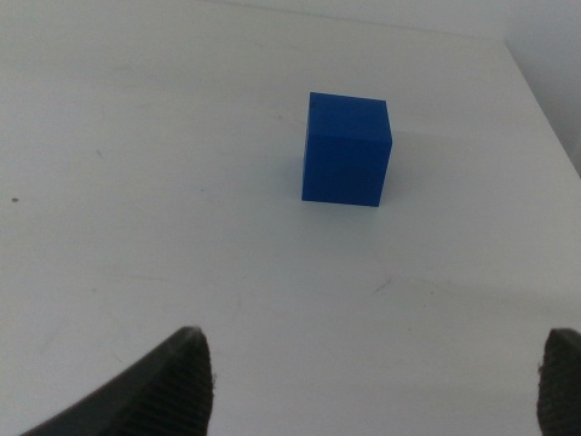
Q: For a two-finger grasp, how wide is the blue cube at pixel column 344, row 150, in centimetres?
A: It's about 5.2 cm across.
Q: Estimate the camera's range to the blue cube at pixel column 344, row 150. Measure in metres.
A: About 0.334 m from the camera.
